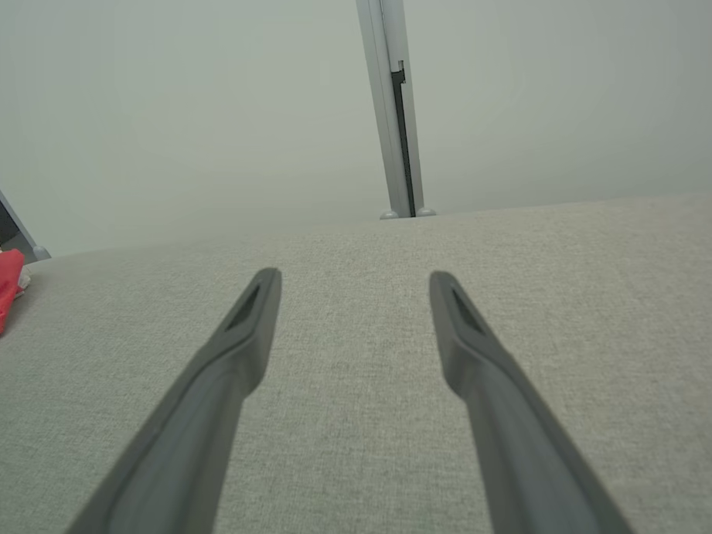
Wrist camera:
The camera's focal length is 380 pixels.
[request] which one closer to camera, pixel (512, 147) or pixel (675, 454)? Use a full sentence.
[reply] Of pixel (512, 147) and pixel (675, 454), the shallower in depth is pixel (675, 454).
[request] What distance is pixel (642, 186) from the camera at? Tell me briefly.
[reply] Looking through the camera, pixel (642, 186) is about 602mm away.
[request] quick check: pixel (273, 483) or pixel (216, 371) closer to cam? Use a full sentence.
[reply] When pixel (273, 483) and pixel (216, 371) are compared by distance to the camera, the closer is pixel (216, 371).
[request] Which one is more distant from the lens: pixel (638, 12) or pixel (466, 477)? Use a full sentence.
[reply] Comparing how far pixel (638, 12) and pixel (466, 477) are from the camera, the farther is pixel (638, 12).
